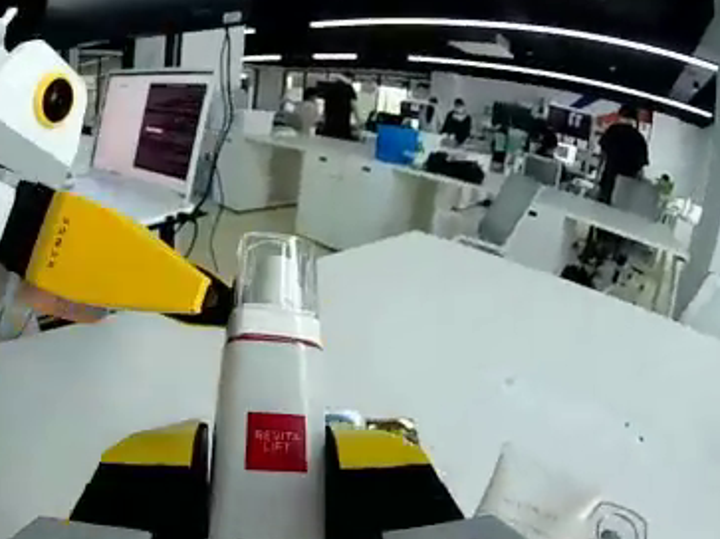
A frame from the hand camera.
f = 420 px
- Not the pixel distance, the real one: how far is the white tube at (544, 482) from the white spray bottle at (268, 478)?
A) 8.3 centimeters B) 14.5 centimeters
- B
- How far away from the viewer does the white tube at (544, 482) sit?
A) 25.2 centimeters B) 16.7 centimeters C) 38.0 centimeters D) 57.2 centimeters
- B
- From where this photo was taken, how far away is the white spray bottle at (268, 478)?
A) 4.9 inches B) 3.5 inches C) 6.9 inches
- B
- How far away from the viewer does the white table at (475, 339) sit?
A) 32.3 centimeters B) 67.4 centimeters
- B
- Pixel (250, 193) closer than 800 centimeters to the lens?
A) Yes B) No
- A
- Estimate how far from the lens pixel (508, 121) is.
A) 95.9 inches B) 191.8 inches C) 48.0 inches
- B
